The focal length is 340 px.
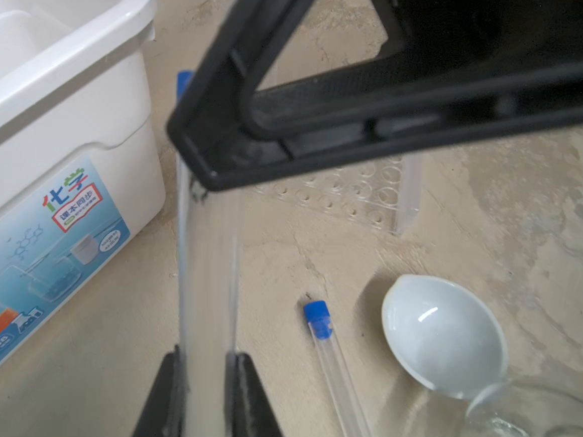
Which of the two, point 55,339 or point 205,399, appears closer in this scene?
point 205,399

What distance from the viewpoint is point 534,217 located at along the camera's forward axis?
1.014ft

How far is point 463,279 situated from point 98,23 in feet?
0.90

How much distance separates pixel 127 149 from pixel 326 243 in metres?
0.16

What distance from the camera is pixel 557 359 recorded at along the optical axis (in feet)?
0.85

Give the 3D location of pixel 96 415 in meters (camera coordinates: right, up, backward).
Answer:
(-0.124, -0.117, -0.204)

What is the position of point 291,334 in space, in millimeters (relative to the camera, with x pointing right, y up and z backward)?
(-4, -72, -244)

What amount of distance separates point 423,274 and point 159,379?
23.6 cm

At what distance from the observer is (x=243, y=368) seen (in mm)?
89

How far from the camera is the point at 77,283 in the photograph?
219 millimetres

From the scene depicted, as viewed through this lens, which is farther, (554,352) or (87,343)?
(554,352)

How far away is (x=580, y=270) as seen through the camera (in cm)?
29.1

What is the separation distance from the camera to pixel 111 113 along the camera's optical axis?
6.14 inches

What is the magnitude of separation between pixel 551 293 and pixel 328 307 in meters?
0.15

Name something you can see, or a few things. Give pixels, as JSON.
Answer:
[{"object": "clear test tube", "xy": [207, 265]}]

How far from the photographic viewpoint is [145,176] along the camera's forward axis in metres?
0.22

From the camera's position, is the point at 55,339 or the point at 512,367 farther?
the point at 512,367

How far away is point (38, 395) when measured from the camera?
202mm
